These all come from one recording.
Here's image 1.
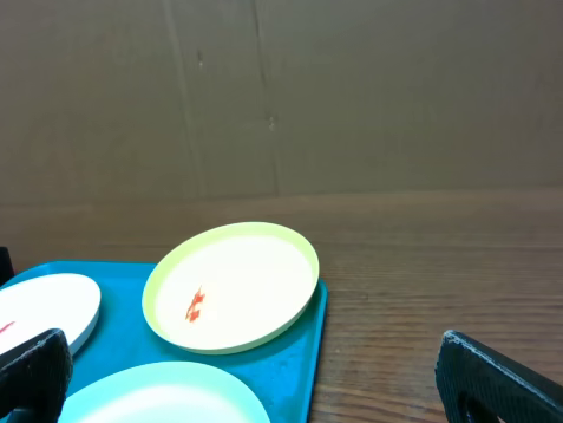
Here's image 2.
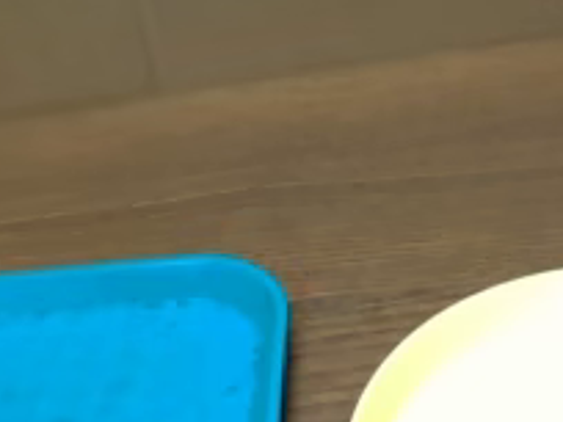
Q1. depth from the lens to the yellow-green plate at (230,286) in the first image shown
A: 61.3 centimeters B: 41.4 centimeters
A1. B

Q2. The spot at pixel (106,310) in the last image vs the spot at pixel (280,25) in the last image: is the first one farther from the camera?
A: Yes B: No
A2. B

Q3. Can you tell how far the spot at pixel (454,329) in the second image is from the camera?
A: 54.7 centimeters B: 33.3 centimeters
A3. B

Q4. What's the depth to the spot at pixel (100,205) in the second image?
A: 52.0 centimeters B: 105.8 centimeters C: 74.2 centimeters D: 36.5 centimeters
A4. A

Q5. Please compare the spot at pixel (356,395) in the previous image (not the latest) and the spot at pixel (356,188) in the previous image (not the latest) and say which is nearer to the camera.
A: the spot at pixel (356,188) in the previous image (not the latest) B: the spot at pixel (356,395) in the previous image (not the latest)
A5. B

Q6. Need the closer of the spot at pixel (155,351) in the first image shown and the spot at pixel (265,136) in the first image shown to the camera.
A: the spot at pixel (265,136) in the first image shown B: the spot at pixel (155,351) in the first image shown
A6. B

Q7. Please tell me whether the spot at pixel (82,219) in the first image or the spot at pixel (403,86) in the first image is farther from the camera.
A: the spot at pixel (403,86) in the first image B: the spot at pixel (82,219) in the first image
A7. B

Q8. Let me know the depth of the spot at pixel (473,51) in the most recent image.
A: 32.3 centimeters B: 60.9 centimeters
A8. B

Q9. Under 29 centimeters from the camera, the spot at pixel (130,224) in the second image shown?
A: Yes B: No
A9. B

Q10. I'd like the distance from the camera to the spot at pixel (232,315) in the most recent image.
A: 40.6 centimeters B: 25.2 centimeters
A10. A

